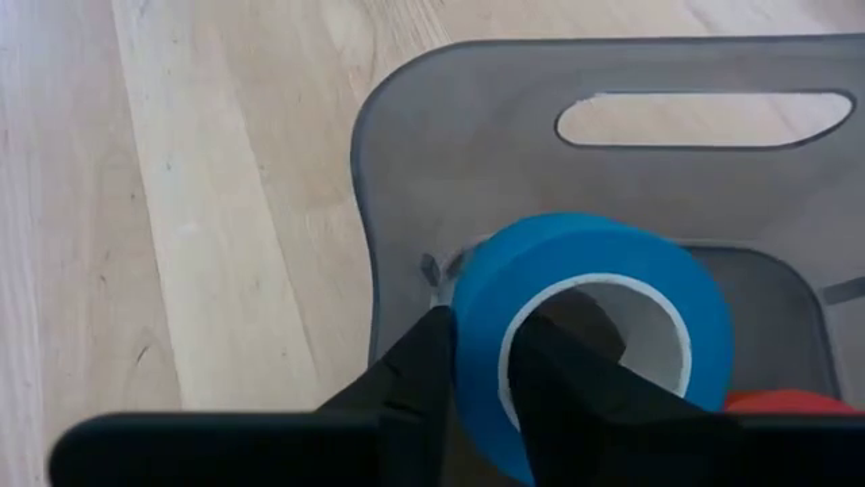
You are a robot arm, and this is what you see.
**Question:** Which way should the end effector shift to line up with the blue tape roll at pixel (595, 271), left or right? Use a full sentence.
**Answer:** To grasp the blue tape roll at pixel (595, 271), the jaws have to slide right.

